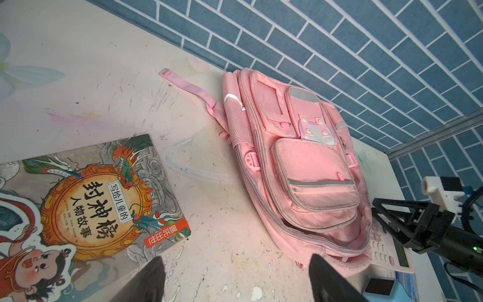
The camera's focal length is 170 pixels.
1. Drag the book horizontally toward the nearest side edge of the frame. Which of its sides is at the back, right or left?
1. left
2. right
2. right
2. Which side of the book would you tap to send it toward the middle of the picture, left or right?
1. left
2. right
1. left
